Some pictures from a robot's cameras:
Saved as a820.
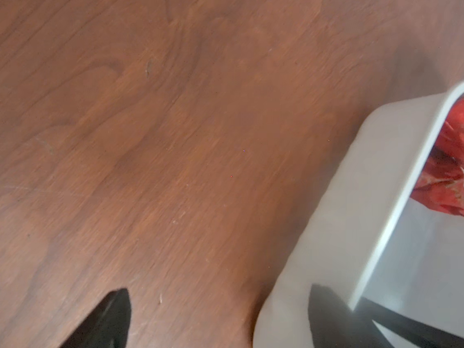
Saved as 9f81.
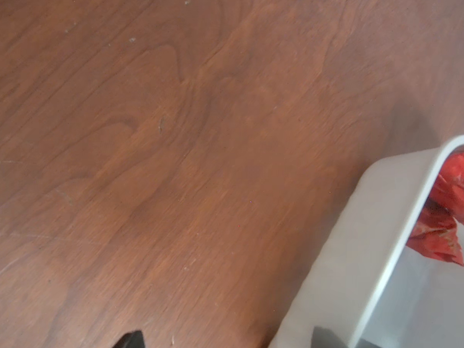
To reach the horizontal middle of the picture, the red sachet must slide left.
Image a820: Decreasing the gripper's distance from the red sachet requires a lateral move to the right.
